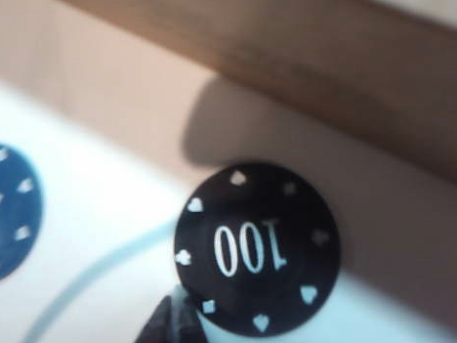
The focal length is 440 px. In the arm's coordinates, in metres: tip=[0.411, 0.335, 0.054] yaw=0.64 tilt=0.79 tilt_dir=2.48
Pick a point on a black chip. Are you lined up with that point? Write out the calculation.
Black chip: pixel (257, 247)
Where the gripper would land if lowered vertically: (191, 290)
Offset right in the image ≈ 0.016 m
Offset up in the image ≈ 0.011 m
Image right, in the arm's axes = (cos(yaw), sin(yaw)) = (cos(0.64), sin(0.64)) = (0.802, 0.597)
Image up, in the arm's axes = (-sin(yaw), cos(yaw)) = (-0.597, 0.802)
Move = offset right · image right + offset up · image up = 0.016 · (0.802, 0.597) + 0.011 · (-0.597, 0.802) = (0.006, 0.018) m
Target = tip + move = (0.411, 0.335) + (0.006, 0.018) = (0.417, 0.353) m
Distance to move = √(0.006² + 0.018²) = 0.019 m
Lined up (within 0.02 m)? 0.019 < 0.02, so yes
